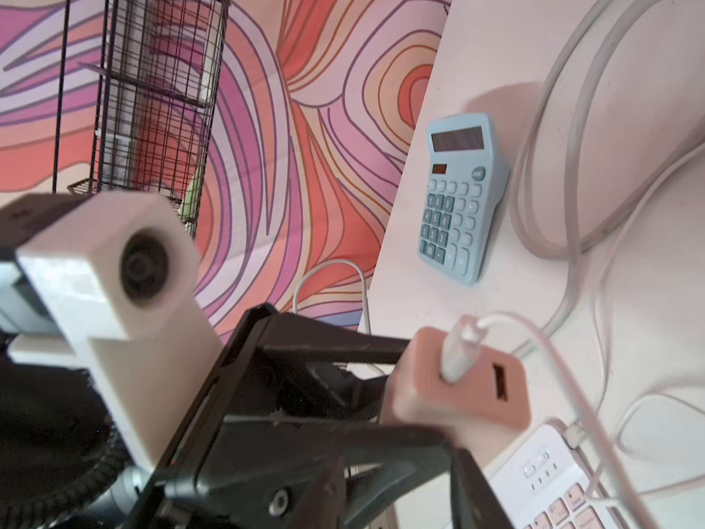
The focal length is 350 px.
Question: Give the sideways, vertical and forward/back distances from the fingertips to the blue calculator. Report lengths in millimetres. Positive means right and down and forward.
Answer: [63, -6, 281]

Question: How far forward of the tool tip is the plug near x=477, y=407, along the tool axis? Report lengths in millimetres.
Answer: 19

Question: From the wrist camera, does the plug near x=477, y=407 show up left or right of the gripper?
Answer: right

